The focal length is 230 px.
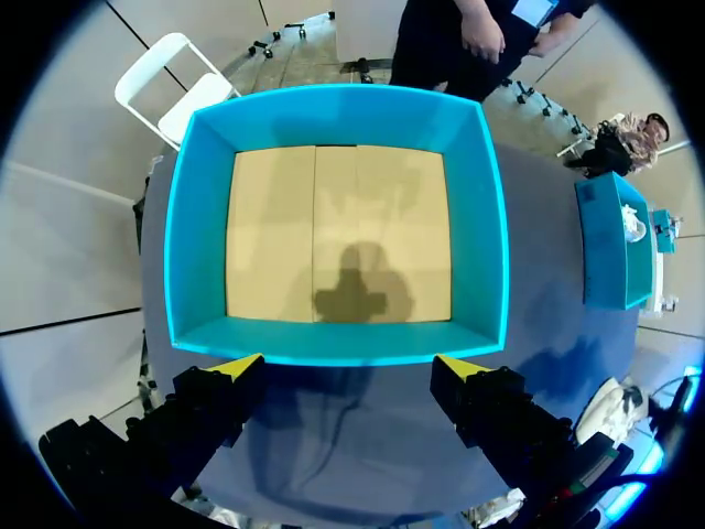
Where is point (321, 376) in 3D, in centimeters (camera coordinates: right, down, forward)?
(-4.7, 16.9, 34.2)

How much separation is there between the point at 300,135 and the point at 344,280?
0.232 meters

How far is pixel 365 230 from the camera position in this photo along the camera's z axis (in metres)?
0.340

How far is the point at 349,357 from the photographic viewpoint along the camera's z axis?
20.8cm

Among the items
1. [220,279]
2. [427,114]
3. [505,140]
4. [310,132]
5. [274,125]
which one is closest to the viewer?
[427,114]

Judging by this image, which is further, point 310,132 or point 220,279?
point 220,279

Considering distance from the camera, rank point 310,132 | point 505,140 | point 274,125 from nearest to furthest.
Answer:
point 274,125 → point 310,132 → point 505,140

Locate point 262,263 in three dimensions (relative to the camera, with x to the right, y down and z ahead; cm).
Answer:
(-13.3, -0.9, 33.8)

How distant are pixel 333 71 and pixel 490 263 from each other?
1596 mm

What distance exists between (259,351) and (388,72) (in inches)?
66.90

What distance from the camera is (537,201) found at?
34.7cm

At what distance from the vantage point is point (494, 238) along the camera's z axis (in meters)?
0.220

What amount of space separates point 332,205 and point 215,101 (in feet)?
3.082

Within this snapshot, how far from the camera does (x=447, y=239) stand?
13.43 inches

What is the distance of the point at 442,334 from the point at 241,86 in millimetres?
1830

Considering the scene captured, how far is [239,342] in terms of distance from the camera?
0.747 feet

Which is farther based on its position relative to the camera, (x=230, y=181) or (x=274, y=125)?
(x=230, y=181)

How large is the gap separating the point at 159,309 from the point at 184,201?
0.861 ft

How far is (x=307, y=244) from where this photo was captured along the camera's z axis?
0.339 metres

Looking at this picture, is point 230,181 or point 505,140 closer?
point 230,181

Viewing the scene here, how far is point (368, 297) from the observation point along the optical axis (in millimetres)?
340

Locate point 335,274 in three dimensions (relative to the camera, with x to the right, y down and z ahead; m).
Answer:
(-0.022, 0.008, 0.340)

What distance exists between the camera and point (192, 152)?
220 millimetres
